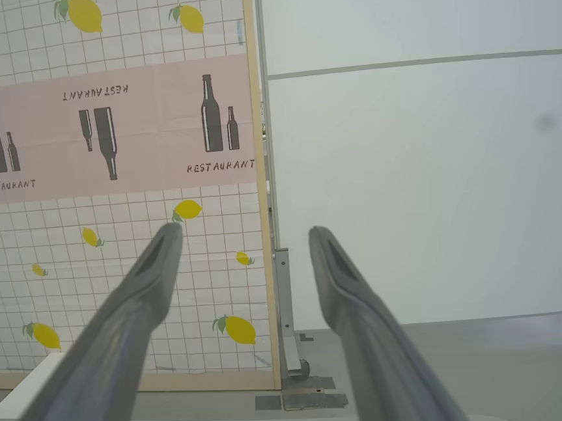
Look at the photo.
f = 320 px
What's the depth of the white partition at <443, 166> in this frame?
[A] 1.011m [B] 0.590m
A
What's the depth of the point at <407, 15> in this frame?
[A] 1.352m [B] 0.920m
B
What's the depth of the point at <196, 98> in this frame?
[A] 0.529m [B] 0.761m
B
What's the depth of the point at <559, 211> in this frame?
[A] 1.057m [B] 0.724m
A
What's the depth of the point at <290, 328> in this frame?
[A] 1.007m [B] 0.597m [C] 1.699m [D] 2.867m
A
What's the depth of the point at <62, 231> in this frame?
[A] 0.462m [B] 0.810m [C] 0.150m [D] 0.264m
B
